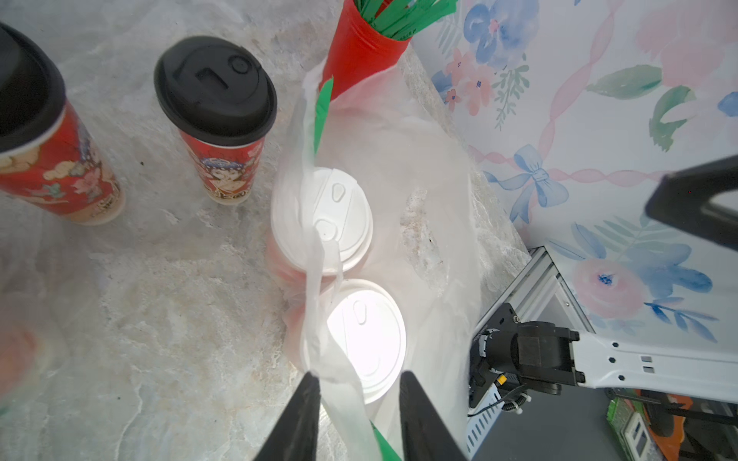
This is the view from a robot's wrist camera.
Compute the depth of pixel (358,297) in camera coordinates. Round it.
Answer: 20 cm
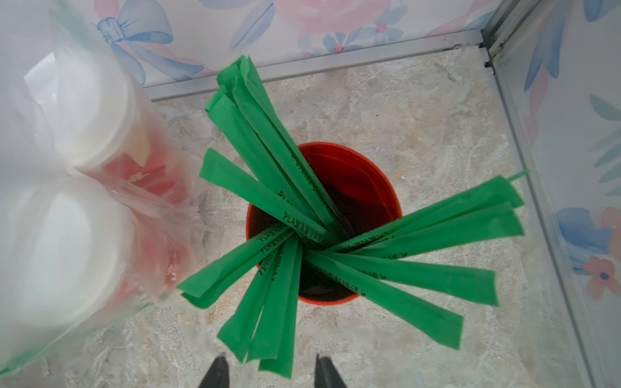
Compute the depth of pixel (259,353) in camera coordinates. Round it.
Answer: 11 cm
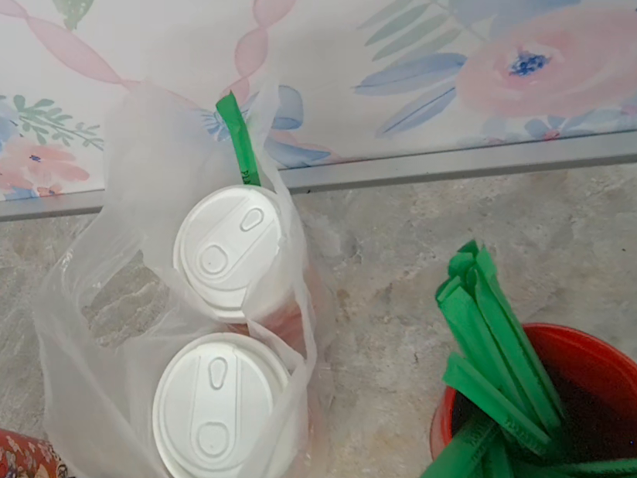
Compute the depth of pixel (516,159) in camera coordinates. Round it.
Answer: 54 cm
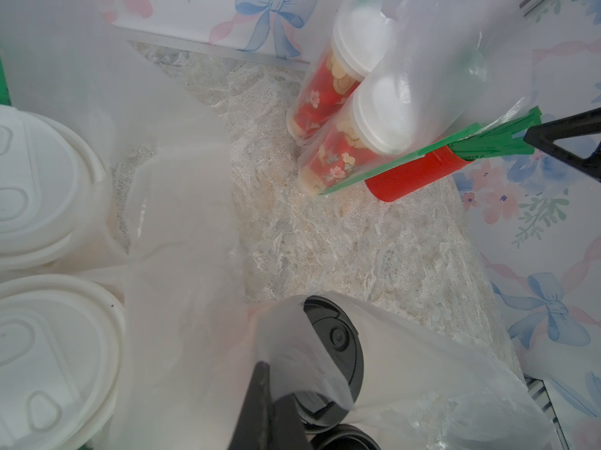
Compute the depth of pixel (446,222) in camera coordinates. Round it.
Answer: 59 cm
